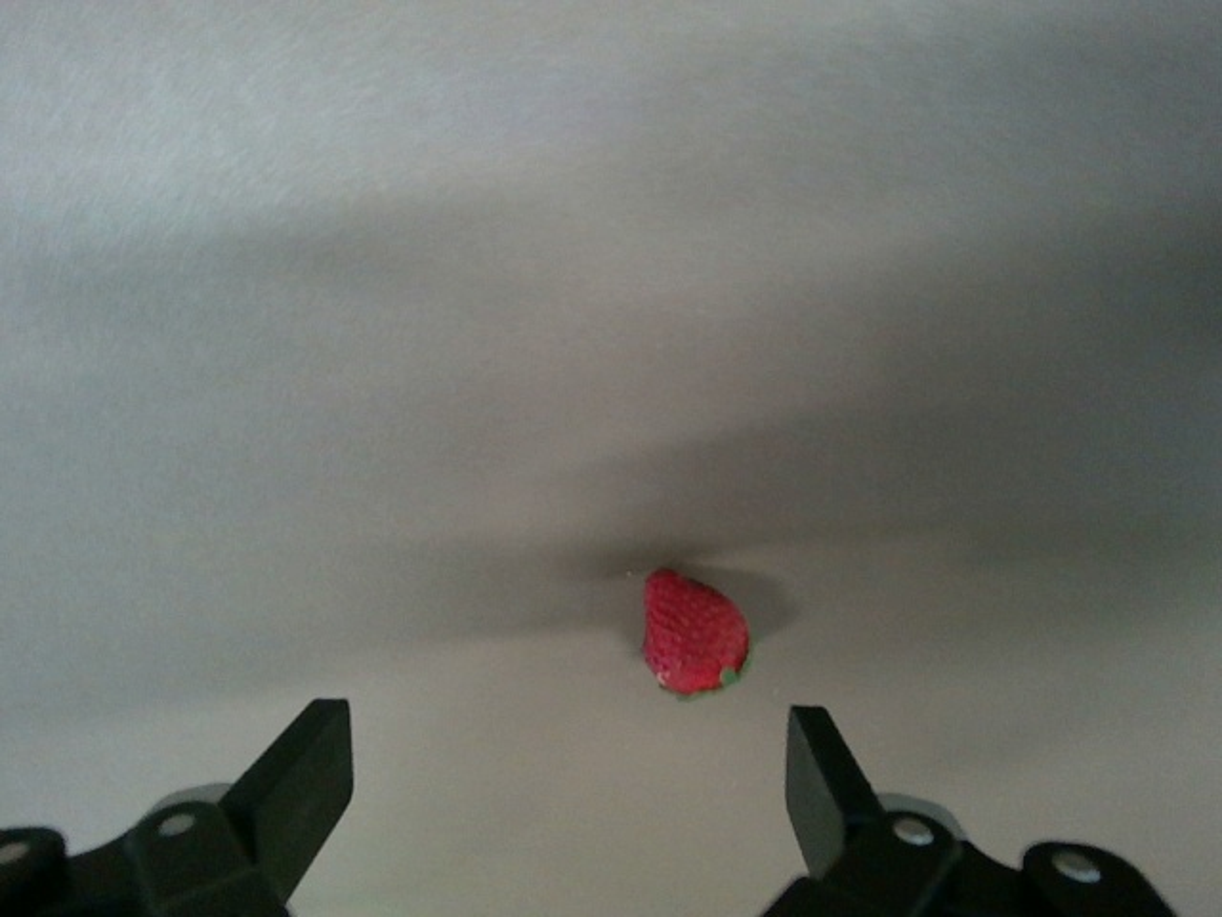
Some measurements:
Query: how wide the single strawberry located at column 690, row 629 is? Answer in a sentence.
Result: The real width of the single strawberry located at column 690, row 629 is roughly 3.0 cm.
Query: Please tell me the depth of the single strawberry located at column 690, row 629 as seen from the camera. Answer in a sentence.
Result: Relative to the camera, the single strawberry located at column 690, row 629 sits at a depth of 20.7 cm.
